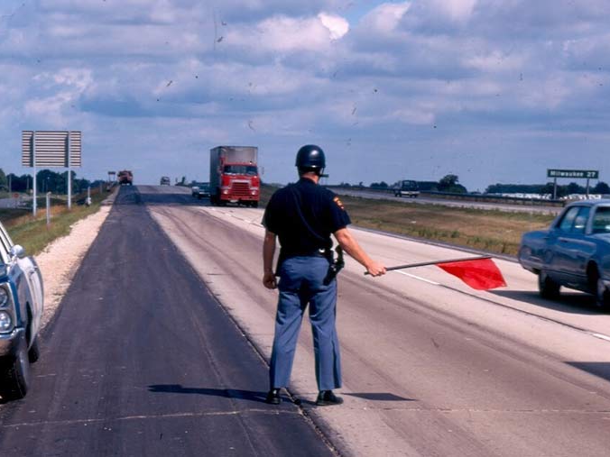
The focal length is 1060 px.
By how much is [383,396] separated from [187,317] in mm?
5783

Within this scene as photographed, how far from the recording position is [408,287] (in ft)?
62.1

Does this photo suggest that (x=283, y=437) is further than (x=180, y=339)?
No

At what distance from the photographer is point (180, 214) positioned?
2319 inches

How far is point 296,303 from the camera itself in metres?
8.08

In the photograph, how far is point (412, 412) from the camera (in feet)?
27.0

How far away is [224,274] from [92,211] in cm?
4441

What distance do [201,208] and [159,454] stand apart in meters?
61.1

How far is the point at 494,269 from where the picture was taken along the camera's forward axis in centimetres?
918

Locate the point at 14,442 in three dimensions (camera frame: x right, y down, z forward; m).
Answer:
(-2.00, 1.47, 7.20)

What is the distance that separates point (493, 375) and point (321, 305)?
8.60 feet

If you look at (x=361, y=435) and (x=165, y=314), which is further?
(x=165, y=314)

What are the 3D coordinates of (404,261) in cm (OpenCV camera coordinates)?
(248, 84, 2677)

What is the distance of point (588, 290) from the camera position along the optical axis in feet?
51.4

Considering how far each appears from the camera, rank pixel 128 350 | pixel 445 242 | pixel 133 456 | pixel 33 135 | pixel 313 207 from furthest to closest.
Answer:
pixel 33 135
pixel 445 242
pixel 128 350
pixel 313 207
pixel 133 456

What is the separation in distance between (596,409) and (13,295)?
4685 millimetres

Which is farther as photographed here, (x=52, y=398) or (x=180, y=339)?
(x=180, y=339)

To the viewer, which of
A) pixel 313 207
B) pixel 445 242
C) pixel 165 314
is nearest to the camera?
pixel 313 207

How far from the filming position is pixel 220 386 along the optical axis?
361 inches

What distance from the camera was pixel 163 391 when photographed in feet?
29.3

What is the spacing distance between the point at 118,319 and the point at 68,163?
37.8m

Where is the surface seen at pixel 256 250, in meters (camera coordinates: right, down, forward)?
(-1.38, 0.62, 30.24)

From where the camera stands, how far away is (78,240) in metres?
35.1
